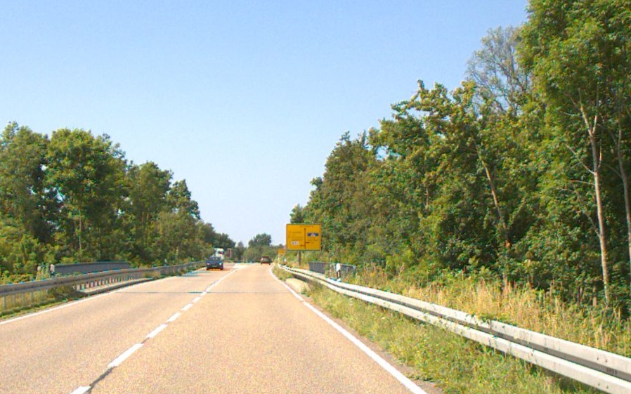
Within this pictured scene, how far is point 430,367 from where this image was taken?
1435cm

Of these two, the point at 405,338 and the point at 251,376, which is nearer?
the point at 251,376

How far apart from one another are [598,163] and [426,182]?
1349 cm

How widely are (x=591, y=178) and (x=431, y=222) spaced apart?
1368cm

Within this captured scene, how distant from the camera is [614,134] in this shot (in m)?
29.7

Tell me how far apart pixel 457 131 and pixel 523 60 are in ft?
37.8

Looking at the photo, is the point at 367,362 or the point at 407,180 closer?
the point at 367,362

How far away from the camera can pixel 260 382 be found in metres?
13.5

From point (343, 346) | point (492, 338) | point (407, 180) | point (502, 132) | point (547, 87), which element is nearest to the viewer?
point (492, 338)

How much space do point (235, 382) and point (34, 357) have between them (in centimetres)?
439

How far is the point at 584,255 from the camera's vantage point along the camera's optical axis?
27371 mm

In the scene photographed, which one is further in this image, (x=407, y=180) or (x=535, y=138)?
(x=407, y=180)

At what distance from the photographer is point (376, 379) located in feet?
45.4

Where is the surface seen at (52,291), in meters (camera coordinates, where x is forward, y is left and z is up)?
(38.26, 8.96, -3.07)

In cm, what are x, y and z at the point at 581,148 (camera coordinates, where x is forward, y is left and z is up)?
(2491, -577, 99)

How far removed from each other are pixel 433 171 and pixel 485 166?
2280 millimetres

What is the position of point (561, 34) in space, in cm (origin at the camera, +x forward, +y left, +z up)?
(2494, -532, 333)

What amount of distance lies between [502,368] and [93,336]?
438 inches

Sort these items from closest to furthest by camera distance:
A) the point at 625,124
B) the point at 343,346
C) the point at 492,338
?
the point at 492,338
the point at 343,346
the point at 625,124

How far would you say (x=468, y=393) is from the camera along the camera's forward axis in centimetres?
1190

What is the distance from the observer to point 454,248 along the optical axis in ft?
131

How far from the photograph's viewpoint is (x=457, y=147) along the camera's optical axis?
117 feet

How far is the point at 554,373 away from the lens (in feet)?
35.7
